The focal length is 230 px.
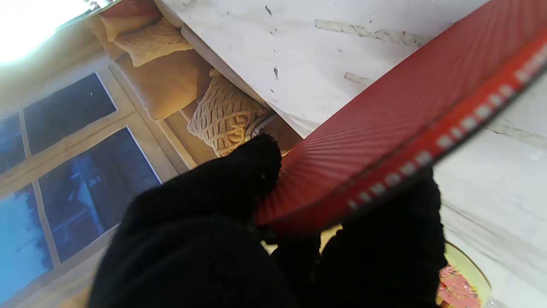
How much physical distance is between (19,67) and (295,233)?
107.5cm

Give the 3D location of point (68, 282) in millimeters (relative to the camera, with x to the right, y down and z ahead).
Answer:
(-341, 211, 385)

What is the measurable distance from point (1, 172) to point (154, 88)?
15.59 inches

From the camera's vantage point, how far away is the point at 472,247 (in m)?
0.24

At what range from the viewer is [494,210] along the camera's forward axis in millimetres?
191

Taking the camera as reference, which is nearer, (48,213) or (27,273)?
(27,273)

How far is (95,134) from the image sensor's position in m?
0.56

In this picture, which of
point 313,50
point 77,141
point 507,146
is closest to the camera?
point 507,146

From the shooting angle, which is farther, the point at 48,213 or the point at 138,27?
the point at 138,27

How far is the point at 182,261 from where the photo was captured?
1.96 inches

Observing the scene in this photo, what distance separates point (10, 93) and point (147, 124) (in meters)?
0.52

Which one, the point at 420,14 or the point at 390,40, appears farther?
the point at 390,40

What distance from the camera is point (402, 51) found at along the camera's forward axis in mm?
169

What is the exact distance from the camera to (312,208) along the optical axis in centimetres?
6.8

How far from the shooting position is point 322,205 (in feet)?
0.22

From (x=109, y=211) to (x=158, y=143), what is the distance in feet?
0.55

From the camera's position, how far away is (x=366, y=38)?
18.6 cm

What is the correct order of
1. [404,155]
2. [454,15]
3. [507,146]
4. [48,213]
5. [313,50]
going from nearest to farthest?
[404,155] < [454,15] < [507,146] < [313,50] < [48,213]

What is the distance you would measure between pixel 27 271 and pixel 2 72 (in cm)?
69.4

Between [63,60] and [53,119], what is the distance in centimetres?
27.6

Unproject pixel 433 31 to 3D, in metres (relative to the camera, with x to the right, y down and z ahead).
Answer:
(0.101, -0.078, 0.144)

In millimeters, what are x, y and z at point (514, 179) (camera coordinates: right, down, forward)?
(171, 16, 162)

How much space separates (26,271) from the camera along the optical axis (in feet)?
1.32
